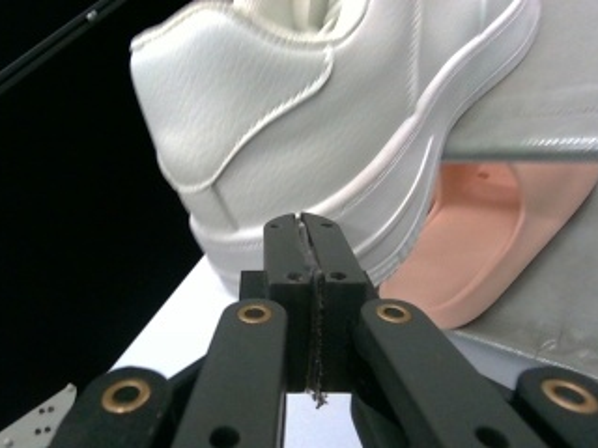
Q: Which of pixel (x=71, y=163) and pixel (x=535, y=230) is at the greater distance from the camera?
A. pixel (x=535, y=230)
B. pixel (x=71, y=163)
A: B
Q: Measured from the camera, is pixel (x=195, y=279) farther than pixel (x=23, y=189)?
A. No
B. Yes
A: A
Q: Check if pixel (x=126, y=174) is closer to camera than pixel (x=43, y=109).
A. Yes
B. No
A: B
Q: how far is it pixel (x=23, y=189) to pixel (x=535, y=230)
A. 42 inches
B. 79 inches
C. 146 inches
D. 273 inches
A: A
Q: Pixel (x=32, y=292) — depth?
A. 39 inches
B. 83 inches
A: A
